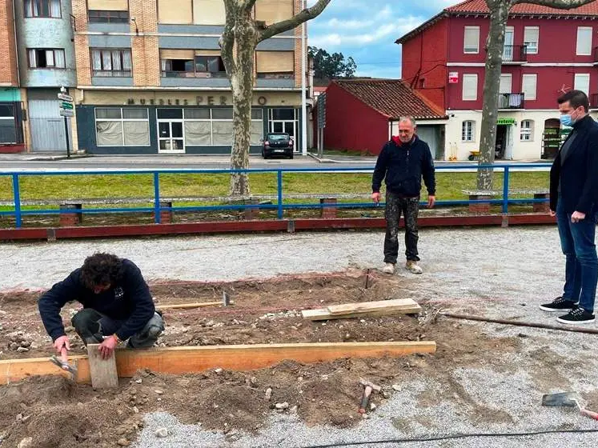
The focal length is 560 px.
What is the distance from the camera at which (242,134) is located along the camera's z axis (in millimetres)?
12109

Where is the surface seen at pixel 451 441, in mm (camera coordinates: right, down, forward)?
(871, 1244, 3176)

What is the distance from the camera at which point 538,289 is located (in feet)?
20.0

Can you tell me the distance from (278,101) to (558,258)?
29414mm

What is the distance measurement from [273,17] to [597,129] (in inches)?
1258

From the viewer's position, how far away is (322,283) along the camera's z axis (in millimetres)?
6491

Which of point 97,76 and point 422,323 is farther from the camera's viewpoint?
point 97,76

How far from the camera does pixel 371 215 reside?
1101 centimetres

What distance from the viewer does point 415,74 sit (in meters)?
39.8

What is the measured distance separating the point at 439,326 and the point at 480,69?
3386cm

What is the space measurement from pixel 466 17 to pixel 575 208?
3336 centimetres

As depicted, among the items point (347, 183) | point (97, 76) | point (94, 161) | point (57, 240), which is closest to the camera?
point (57, 240)

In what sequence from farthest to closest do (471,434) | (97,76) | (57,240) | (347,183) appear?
(97,76)
(347,183)
(57,240)
(471,434)

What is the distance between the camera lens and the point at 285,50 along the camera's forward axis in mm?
34797

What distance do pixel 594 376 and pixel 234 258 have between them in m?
5.24

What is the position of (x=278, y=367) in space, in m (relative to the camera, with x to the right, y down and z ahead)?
(-0.15, 1.03, 4.01)

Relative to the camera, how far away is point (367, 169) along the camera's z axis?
35.8ft

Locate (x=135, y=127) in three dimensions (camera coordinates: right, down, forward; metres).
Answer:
(-10.13, -5.99, 35.10)

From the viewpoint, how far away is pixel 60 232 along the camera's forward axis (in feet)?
31.6

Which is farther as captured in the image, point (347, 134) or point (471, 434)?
point (347, 134)

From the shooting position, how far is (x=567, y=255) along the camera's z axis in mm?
5193

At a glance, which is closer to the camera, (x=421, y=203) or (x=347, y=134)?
(x=421, y=203)

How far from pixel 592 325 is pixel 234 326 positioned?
3.17 meters
